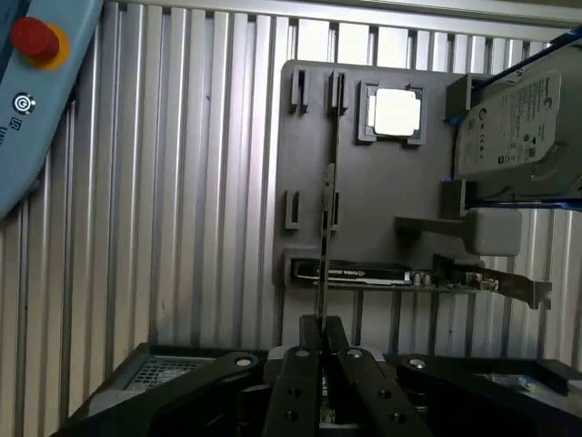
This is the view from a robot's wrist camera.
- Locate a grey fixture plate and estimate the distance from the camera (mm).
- (382, 191), 338 millimetres
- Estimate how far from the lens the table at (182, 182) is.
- Looks like 332 millimetres.
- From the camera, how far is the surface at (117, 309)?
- That's 330 millimetres.
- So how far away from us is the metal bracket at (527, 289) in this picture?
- That's 236 millimetres.
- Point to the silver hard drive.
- (514, 123)
